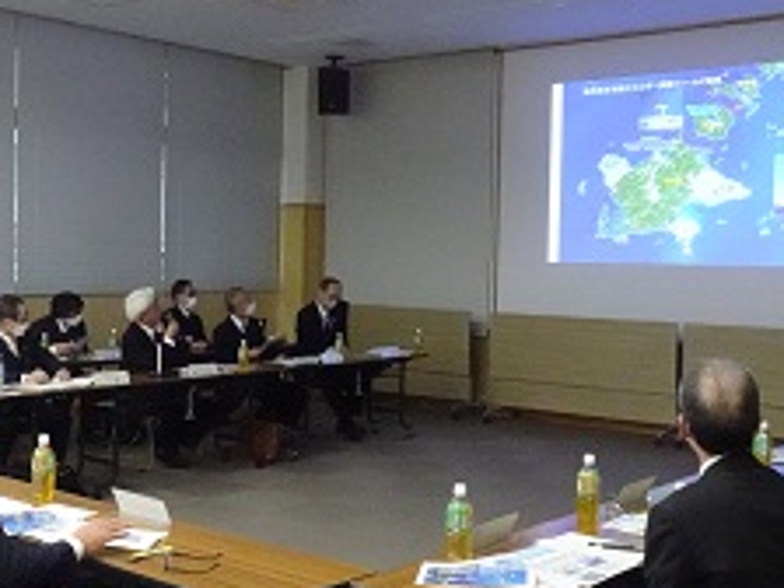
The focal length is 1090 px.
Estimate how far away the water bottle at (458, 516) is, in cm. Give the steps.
Endpoints: (459, 481), (458, 560)
True size ≈ 21.7 cm
Size in pixels = √((459 − 458)² + (560 − 481)²) = 79 px
Distance from the camera = focal length × true size / size in pixels = 1090 × 21.7 / 79 = 299.4 cm
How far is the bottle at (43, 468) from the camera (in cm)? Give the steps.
Endpoints: (44, 432), (43, 504)
True size ≈ 24.0 cm
Size in pixels = √((44 − 43)² + (504 − 432)²) = 72 px
Distance from the camera = focal length × true size / size in pixels = 1090 × 24.0 / 72 = 363.3 cm
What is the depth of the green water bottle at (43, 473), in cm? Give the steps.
Endpoints: (44, 432), (43, 504)
True size ≈ 24.0 cm
Size in pixels = √((44 − 43)² + (504 − 432)²) = 72 px
Distance from the camera = focal length × true size / size in pixels = 1090 × 24.0 / 72 = 363.3 cm
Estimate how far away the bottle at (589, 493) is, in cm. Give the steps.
Endpoints: (588, 452), (588, 534)
True size ≈ 24.7 cm
Size in pixels = 534 − 452 = 82 px
Distance from the camera = focal length × true size / size in pixels = 1090 × 24.7 / 82 = 328.3 cm
